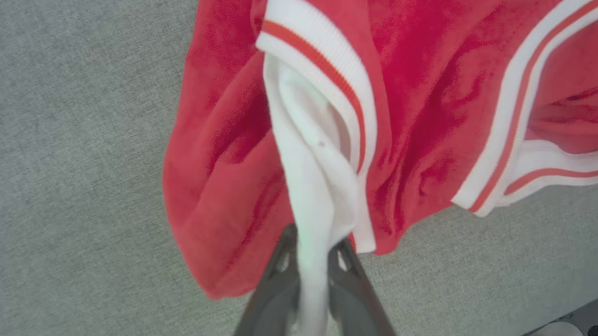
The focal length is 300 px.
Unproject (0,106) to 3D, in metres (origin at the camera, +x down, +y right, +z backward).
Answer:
(-0.031, -0.148, -0.154)

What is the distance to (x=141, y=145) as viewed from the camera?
0.156m

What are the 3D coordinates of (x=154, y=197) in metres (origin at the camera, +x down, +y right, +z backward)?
(0.015, -0.073, -0.158)

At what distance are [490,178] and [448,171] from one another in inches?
0.63

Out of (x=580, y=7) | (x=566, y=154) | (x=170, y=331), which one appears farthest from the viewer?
(x=170, y=331)

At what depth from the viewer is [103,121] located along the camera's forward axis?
154 mm

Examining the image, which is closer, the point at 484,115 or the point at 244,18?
the point at 484,115

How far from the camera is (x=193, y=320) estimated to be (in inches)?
6.54

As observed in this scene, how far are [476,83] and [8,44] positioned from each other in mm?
212

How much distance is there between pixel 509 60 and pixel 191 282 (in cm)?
17.6

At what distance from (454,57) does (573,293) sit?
0.191 m

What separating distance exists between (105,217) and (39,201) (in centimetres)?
3.5

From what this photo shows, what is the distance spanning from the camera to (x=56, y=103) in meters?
0.153

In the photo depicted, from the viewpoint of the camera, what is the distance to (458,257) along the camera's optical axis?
0.169m

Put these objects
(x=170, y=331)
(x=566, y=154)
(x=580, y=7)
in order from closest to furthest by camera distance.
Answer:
(x=580, y=7)
(x=566, y=154)
(x=170, y=331)

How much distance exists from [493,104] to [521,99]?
0.038 feet

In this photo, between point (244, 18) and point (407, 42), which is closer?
point (407, 42)

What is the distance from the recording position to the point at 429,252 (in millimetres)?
168

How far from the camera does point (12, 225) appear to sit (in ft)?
0.522

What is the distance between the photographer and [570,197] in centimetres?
16.5

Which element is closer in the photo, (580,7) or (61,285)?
(580,7)

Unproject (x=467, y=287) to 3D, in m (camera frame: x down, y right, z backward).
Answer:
(0.073, 0.102, -0.173)

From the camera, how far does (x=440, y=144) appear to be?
10.9cm
